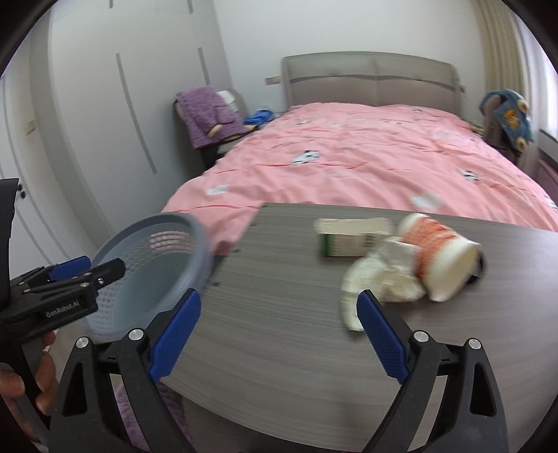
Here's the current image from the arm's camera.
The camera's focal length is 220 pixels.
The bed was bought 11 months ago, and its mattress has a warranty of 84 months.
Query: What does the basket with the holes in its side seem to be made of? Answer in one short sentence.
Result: It seems to be made of plastic.
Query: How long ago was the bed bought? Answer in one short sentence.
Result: The bed was bought 11 months ago.
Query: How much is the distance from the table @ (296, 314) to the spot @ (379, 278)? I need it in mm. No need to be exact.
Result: approximately 88 mm
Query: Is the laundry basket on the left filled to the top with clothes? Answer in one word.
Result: No
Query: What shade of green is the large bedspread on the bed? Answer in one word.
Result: Pink
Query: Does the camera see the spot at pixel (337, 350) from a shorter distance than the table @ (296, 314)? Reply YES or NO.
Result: YES
